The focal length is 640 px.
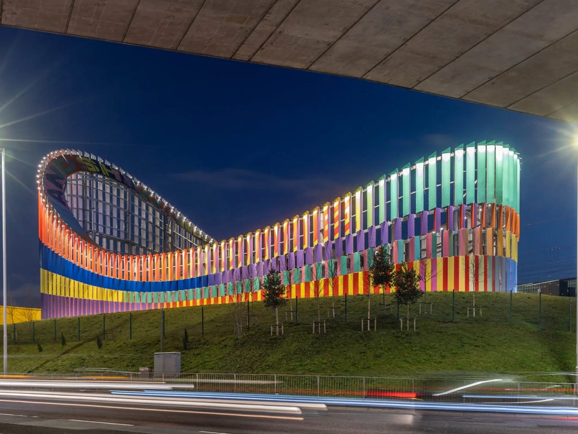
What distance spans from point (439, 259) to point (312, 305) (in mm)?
10917

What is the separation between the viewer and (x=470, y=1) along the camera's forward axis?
22.2ft

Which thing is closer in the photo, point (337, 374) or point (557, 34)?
point (557, 34)

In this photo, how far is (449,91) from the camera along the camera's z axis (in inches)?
371

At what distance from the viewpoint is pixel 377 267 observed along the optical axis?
141ft

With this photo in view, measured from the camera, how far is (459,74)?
28.6 feet

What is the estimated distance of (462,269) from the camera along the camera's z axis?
51.2m

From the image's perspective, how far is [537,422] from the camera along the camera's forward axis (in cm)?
1721

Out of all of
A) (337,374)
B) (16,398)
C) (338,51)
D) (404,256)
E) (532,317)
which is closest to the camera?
(338,51)

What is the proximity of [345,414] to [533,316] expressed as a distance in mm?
28337

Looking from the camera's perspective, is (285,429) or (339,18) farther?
(285,429)

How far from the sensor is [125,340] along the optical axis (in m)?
47.6

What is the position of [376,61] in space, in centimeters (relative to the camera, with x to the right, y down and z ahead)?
(116, -205, 850)

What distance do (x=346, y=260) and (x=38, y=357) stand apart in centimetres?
2658

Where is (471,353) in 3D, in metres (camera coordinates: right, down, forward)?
(9.73, 7.29, 34.47)

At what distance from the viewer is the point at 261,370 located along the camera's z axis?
34.9 metres

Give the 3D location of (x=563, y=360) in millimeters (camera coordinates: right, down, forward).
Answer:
(14402, 7500, 33891)

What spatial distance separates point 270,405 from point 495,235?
120 ft

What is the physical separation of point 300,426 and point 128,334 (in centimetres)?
3889

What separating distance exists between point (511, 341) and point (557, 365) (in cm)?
384

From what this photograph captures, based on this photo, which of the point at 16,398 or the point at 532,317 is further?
the point at 532,317

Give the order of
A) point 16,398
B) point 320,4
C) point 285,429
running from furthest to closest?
point 16,398
point 285,429
point 320,4

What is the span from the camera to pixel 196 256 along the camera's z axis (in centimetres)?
7983
